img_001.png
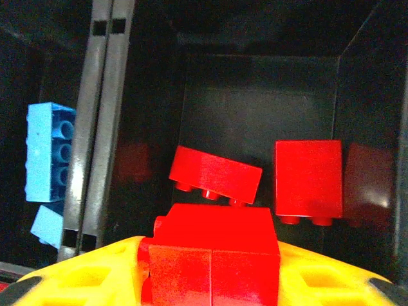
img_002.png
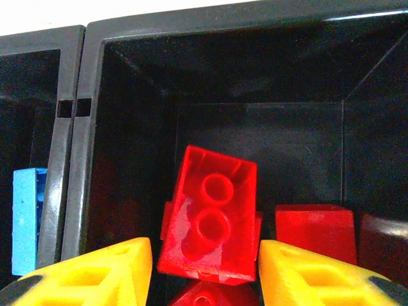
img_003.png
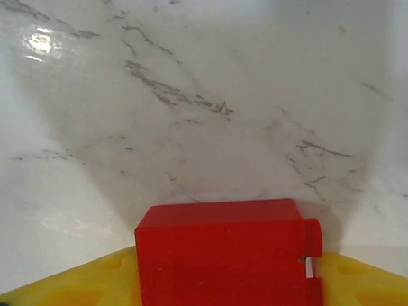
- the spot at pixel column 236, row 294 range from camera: 8.3 cm
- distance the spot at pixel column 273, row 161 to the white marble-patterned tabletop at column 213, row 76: 2.7 cm
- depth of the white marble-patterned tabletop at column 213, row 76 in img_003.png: 8.9 cm
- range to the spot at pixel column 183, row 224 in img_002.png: 9.8 cm
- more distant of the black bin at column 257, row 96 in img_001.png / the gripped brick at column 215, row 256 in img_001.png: the black bin
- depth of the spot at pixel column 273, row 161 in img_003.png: 9.1 cm
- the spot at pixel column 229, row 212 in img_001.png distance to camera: 8.8 cm
